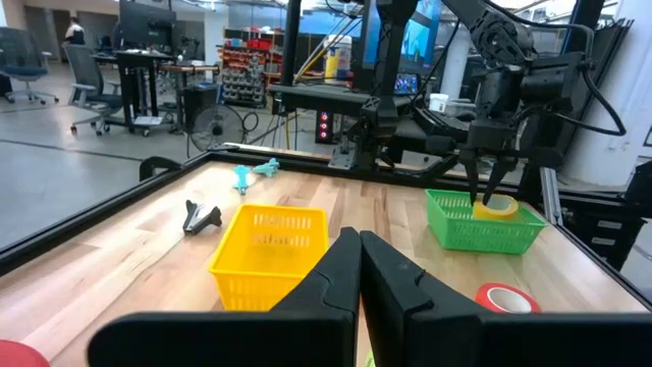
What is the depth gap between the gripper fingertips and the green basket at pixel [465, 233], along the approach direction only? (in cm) approx. 34.4 centimetres
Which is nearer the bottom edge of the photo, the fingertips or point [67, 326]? point [67, 326]
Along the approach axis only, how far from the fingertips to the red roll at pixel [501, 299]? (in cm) approx. 20.9 centimetres
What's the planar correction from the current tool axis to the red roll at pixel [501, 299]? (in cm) right: 18.5 centimetres; down: 19.1 centimetres
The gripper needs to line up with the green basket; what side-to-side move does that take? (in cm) right: 19.3 centimetres
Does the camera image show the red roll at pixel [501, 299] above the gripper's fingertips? no
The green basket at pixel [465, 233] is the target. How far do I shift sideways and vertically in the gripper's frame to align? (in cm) right: 19.3 centimetres; down: 18.0 centimetres
